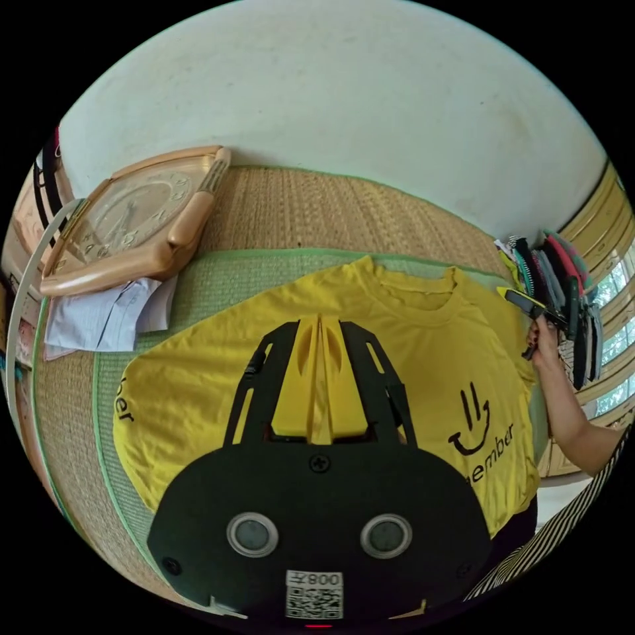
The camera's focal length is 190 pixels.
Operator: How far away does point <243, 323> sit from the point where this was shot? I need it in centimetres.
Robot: Approximately 17.0 centimetres
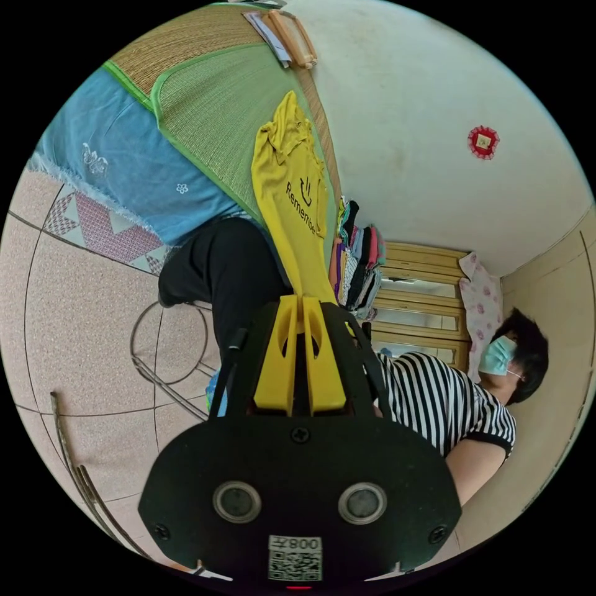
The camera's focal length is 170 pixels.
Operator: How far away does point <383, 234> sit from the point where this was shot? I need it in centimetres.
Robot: Approximately 152.4 centimetres
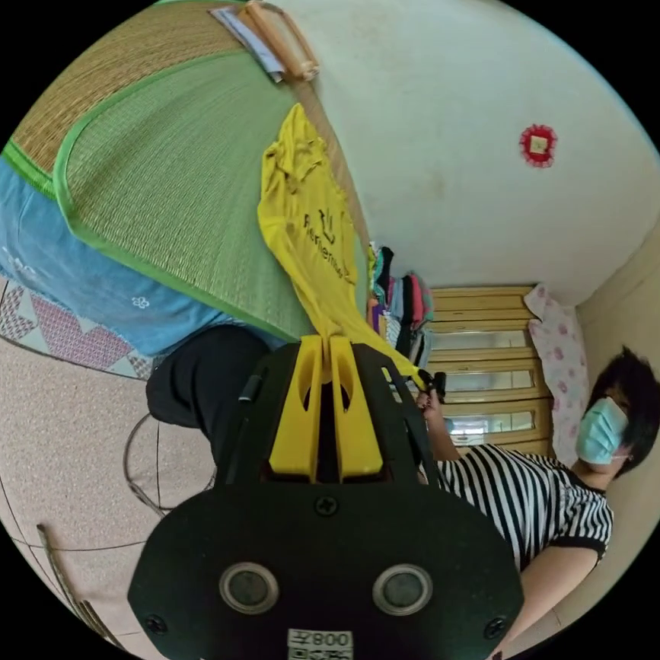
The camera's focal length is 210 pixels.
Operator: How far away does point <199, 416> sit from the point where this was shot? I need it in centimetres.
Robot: Approximately 20.7 centimetres
